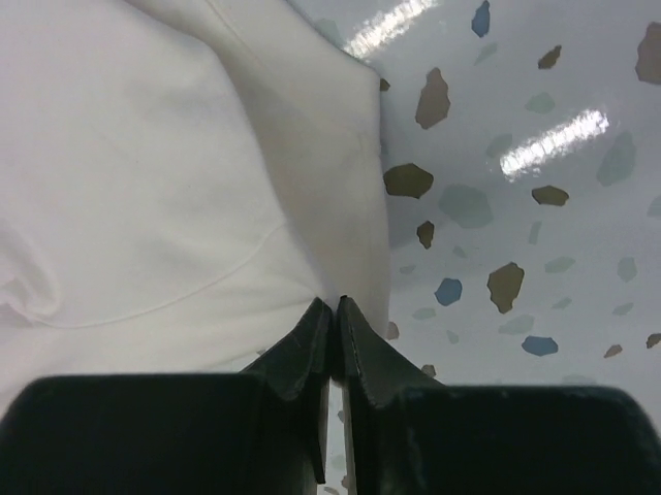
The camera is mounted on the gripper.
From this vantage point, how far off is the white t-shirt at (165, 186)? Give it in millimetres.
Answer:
199
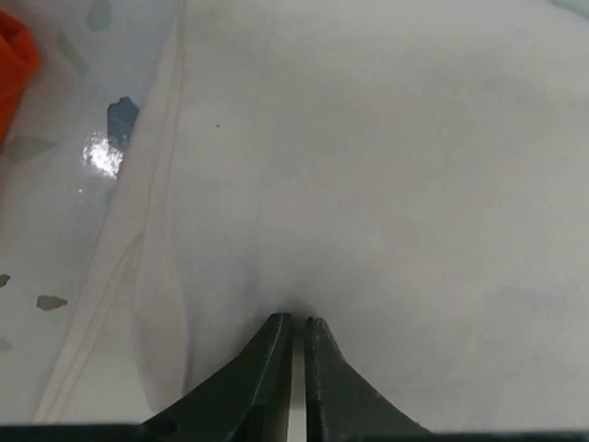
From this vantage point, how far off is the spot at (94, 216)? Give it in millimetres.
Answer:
145
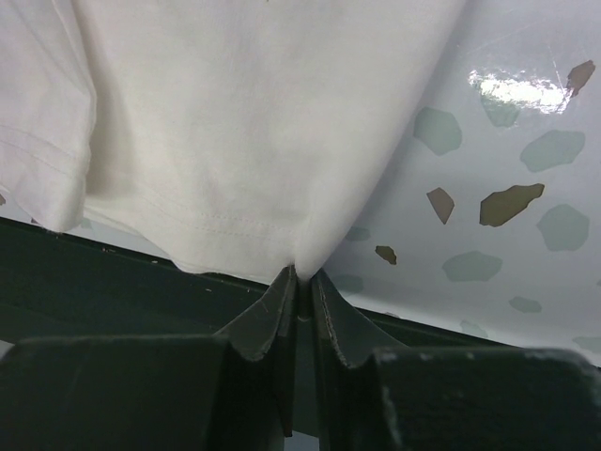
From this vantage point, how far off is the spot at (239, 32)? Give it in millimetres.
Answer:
102
